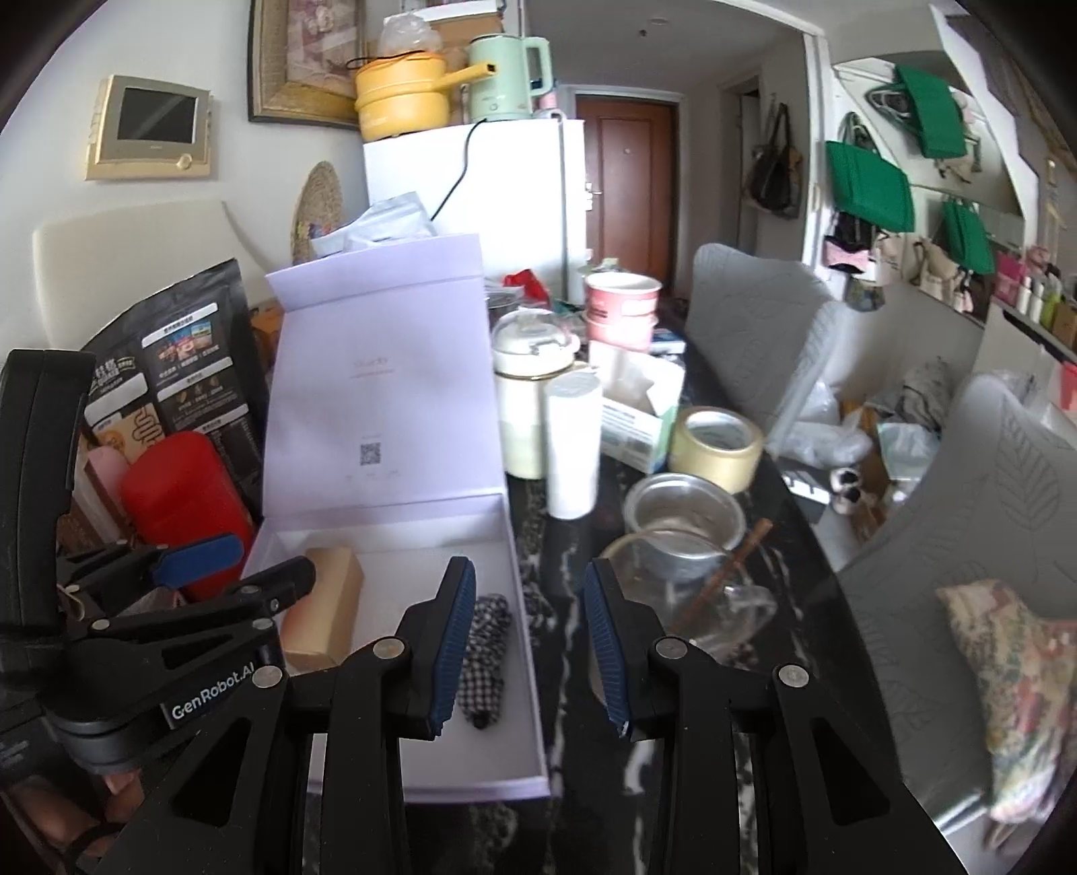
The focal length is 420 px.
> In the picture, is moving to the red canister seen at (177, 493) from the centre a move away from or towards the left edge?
towards
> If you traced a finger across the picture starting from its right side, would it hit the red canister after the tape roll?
yes
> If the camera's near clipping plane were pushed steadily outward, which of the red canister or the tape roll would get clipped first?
the red canister
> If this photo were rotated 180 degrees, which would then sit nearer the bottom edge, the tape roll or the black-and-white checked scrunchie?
the tape roll
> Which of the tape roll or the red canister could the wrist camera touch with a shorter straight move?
the red canister
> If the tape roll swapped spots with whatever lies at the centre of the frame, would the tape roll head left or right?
left
